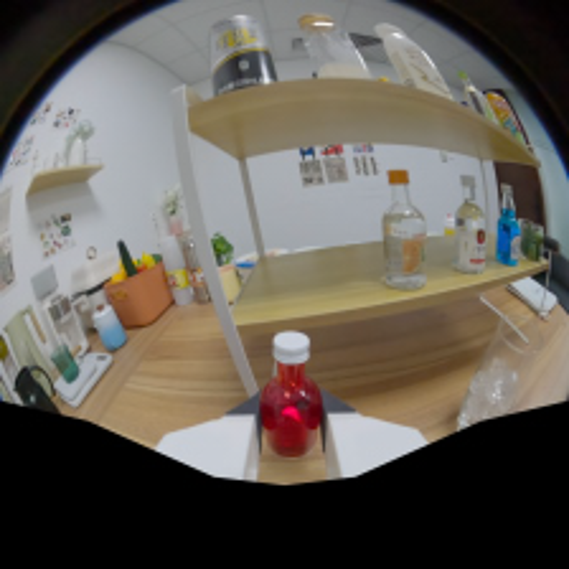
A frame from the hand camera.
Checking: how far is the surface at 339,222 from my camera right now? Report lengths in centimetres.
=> 186.8 centimetres
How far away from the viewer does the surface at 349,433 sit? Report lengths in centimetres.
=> 7.2 centimetres
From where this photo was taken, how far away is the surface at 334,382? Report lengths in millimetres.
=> 286 millimetres
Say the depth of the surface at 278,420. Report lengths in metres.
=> 0.103 metres
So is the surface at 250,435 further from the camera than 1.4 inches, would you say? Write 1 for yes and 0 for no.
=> 1
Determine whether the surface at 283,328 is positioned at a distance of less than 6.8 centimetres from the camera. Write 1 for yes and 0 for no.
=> 0
